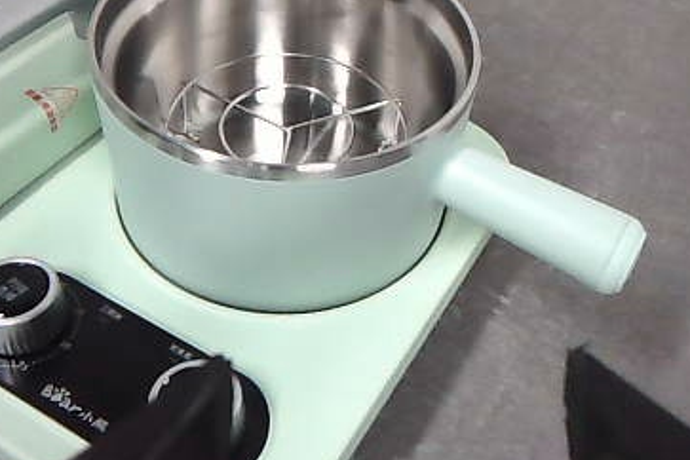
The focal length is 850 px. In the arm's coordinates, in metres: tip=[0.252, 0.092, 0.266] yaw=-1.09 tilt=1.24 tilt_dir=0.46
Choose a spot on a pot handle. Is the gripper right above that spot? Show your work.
Pot handle: at (578, 234)
Where the gripper would land: below the picture
Offset right in the picture ≈ 0.075 m
Offset up in the picture ≈ 0.157 m
Picture right, in the arm's axes = (cos(yaw), sin(yaw)) = (cos(-1.09), sin(-1.09)) = (0.462, -0.887)
Picture up, in the arm's axes = (-sin(yaw), cos(yaw)) = (0.887, 0.462)
Move = offset right × picture right + offset up × picture up = 0.075 × (0.462, -0.887) + 0.157 × (0.887, 0.462) = (0.174, 0.006) m
Target = tip + move = (0.252, 0.092) + (0.174, 0.006) = (0.426, 0.098) m
Distance to move = √(0.174² + 0.006²) = 0.174 m
Lined up (within 0.02 m)? 0.174 ≥ 0.02, so no
